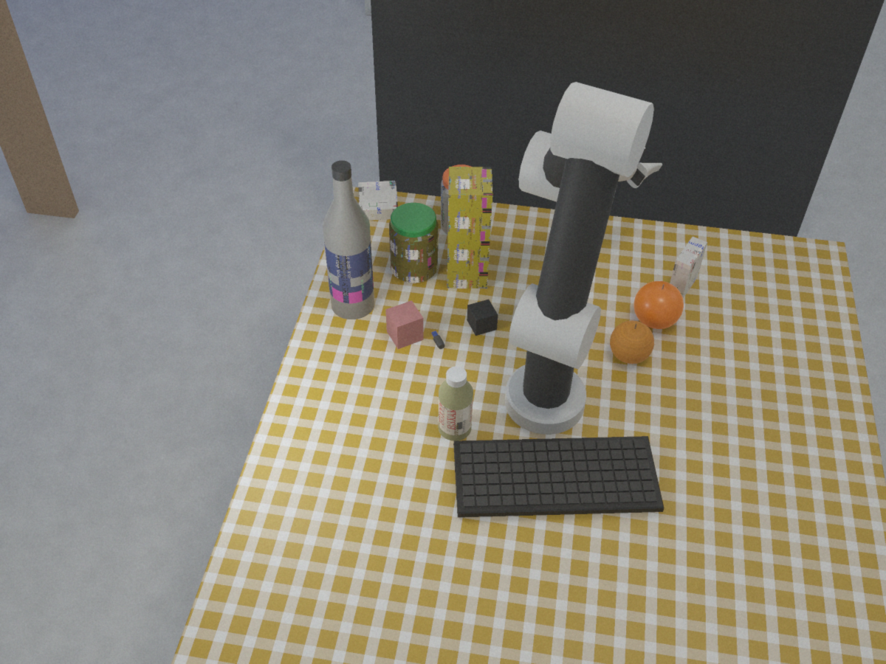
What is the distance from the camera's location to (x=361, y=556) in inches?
53.94

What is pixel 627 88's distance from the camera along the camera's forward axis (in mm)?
2030

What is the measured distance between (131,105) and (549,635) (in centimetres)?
253.9

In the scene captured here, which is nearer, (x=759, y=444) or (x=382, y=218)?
(x=759, y=444)

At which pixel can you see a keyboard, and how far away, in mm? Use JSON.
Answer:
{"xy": [555, 476], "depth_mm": 1444}

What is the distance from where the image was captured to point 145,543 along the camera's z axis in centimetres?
211.8

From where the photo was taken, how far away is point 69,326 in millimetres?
2551

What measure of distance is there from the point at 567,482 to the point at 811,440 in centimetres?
39.9

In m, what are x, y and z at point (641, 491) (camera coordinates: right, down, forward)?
(0.292, 0.235, 1.431)

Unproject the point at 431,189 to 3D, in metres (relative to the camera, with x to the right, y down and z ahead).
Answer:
(-0.027, -0.339, 2.316)

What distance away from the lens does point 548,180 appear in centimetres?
147.3

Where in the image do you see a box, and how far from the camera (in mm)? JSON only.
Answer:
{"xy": [688, 265], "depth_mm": 1657}

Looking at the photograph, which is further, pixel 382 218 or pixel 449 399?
pixel 382 218

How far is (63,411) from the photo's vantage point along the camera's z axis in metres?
2.36

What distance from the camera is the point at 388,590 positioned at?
1.33m

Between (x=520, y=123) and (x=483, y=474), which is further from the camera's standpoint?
(x=520, y=123)

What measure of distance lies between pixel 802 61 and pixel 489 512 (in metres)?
1.15

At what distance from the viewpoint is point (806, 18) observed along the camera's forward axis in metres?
1.86

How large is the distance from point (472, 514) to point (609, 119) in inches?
23.13
